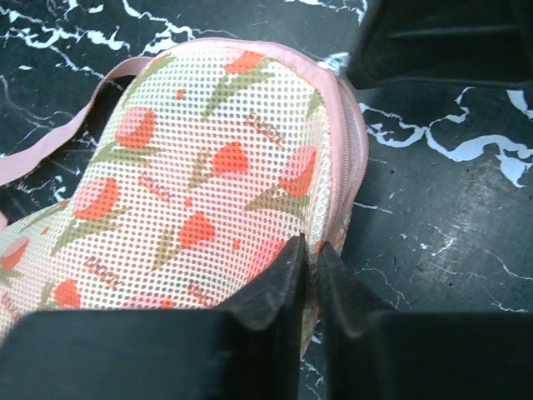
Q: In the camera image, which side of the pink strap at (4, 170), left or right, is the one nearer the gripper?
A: Right.
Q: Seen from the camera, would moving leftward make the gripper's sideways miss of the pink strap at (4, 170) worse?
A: No.
